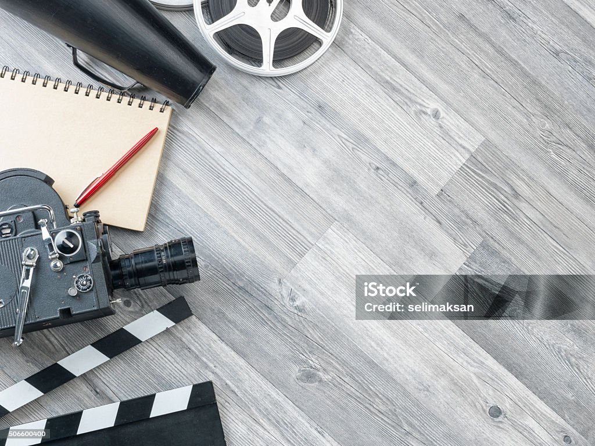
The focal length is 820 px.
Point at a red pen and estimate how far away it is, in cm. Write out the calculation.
Location: (113, 170)
Opposite edges: (74, 205), (158, 128)
Size in pixels = √((158 - 74)² + (205 - 128)²) = 114 px
Physical size ≈ 15.0 cm
Depth = focal length × physical size / size in pixels = 820 × 15.0 / 114 = 107.9 cm
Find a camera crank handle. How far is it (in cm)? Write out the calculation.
Location: (24, 292)
Opposite edges: (16, 345), (31, 248)
Size in pixels = √((31 - 16)² + (345 - 248)²) = 98 px
Physical size ≈ 11.8 cm
Depth = focal length × physical size / size in pixels = 820 × 11.8 / 98 = 98.7 cm
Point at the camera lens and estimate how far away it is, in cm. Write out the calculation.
Location: (157, 266)
Opposite edges: (112, 275), (195, 258)
Size in pixels = √((195 - 112)² + (275 - 258)²) = 85 px
Physical size ≈ 10.5 cm
Depth = focal length × physical size / size in pixels = 820 × 10.5 / 85 = 101.3 cm
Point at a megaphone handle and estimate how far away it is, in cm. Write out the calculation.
Location: (97, 75)
Opposite edges: (66, 45), (127, 90)
Size in pixels = √((127 - 66)² + (90 - 45)²) = 76 px
Physical size ≈ 10.2 cm
Depth = focal length × physical size / size in pixels = 820 × 10.2 / 76 = 110.1 cm
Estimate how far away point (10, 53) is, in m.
1.115
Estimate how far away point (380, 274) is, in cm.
112.2
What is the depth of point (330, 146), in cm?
113.1
